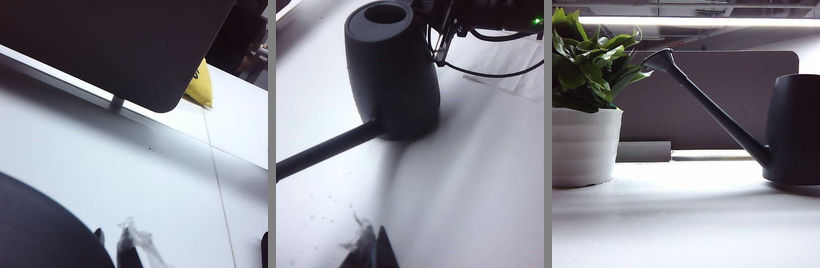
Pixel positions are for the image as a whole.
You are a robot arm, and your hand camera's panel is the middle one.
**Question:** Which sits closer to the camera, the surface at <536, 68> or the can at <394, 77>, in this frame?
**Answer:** The can at <394, 77>

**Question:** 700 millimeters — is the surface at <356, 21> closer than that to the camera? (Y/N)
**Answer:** Y

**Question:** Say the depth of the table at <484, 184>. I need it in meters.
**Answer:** 0.37 meters

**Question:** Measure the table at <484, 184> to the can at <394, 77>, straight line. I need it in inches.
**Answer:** 8 inches

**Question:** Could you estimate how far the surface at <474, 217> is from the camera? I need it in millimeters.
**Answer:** 343 millimeters

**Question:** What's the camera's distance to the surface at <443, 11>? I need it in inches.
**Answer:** 13 inches

